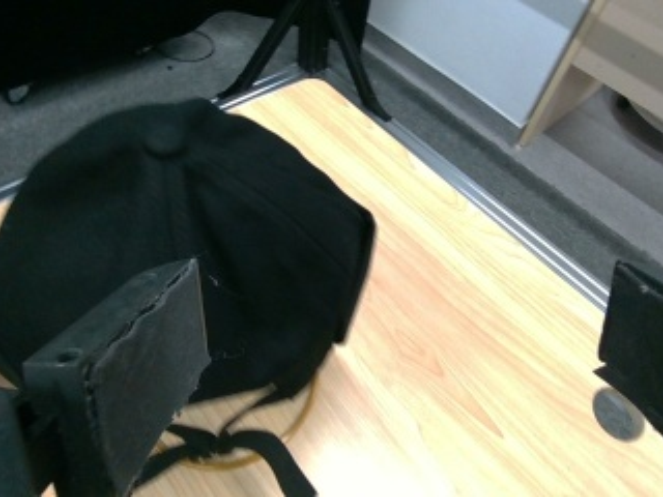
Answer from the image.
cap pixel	x=164, y=226
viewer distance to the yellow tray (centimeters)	yellow tray not found
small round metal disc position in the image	x=618, y=415
